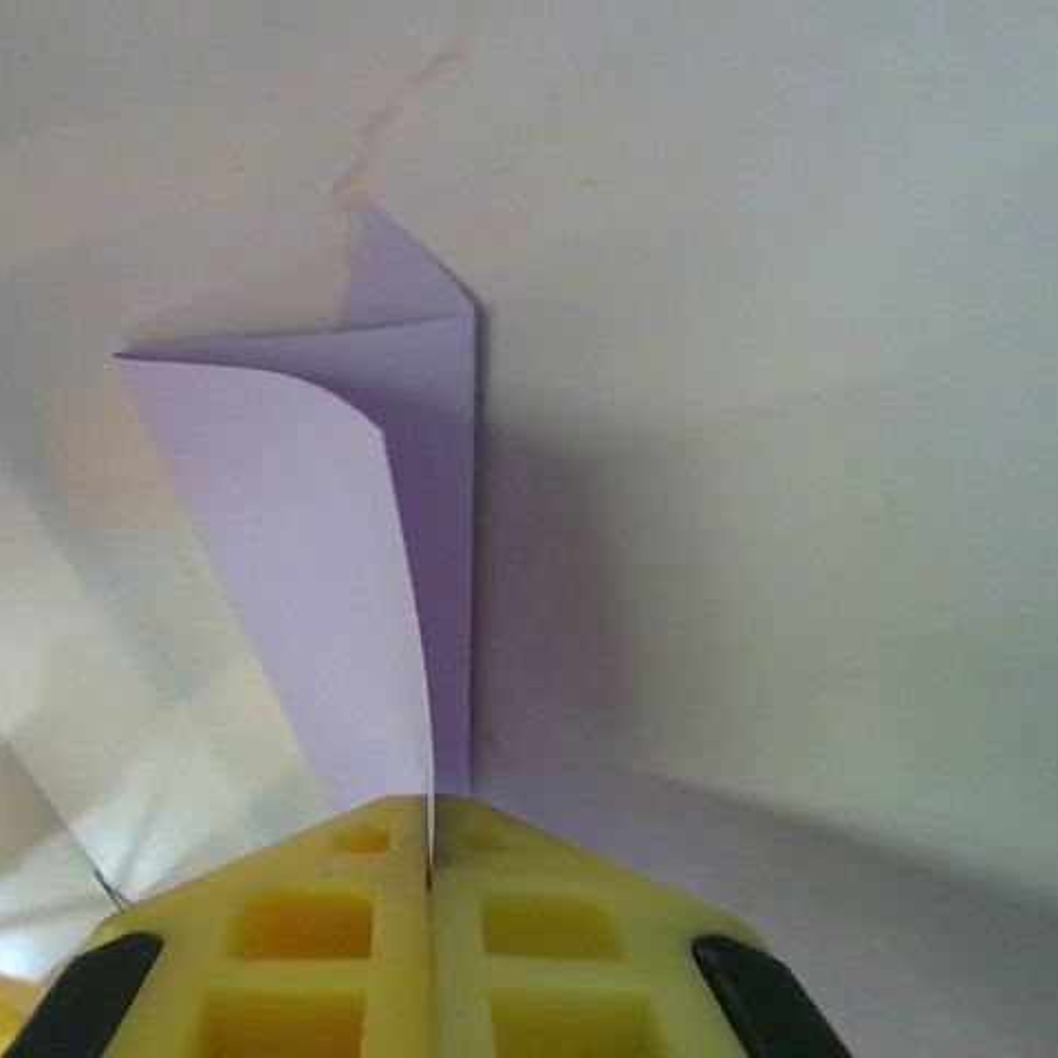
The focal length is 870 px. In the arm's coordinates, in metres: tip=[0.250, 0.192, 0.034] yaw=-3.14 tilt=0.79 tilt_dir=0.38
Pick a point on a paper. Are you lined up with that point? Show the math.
Paper: at (322, 530)
Where the gripper would land if it went straight down: (564, 705)
Gap right in the picture ≈ -0.041 m
Gap up in the picture ≈ 0.006 m
Picture right, in the arm's axes = (cos(yaw), sin(yaw)) = (cos(-3.14), sin(-3.14)) = (-1.000, -0.002)
Picture up, in the arm's axes = (-sin(yaw), cos(yaw)) = (0.002, -1.000)
Move = gap right * picture right + gap up * picture up = -0.041 * (-1.000, -0.002) + 0.006 * (0.002, -1.000) = (0.041, -0.006) m
Target = tip + move = (0.250, 0.192) + (0.041, -0.006) = (0.291, 0.186) m
Distance to move = sqrt(0.041^2 + (-0.006)^2) = 0.041 m
Lined up (within 0.02 m)? 0.041 >= 0.02, so no
